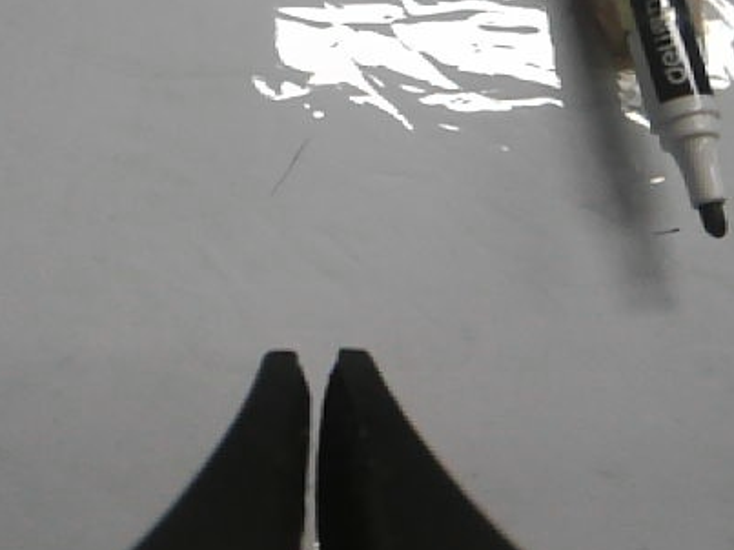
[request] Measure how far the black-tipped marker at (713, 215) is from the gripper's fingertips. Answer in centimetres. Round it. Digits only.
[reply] 12
